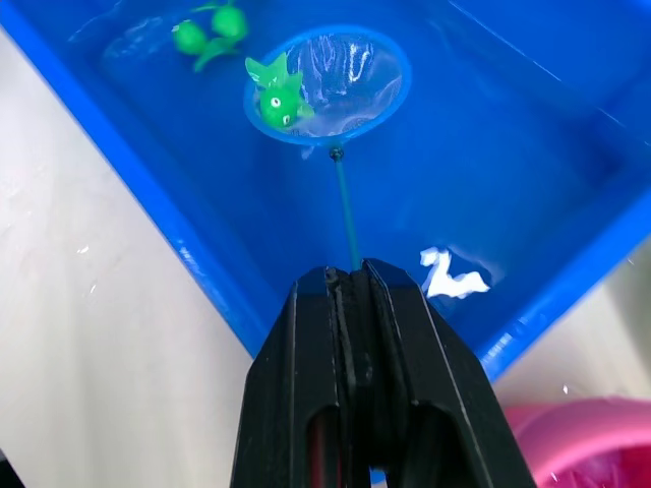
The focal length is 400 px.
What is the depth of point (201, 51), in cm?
22.3
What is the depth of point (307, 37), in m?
0.18
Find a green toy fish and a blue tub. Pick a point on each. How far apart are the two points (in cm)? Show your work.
Green toy fish: at (283, 104), depth ≈ 18.2 cm
Blue tub: at (532, 81), depth ≈ 19.9 cm
Offset in the image plane ≈ 12.5 cm
Depth offset = 19.9 - 18.2 = 1.7 cm
Total distance = √(offset in the image plane² + depth offset²) = √(12.5² + 1.7²) = 12.6 cm
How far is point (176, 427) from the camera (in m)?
0.19
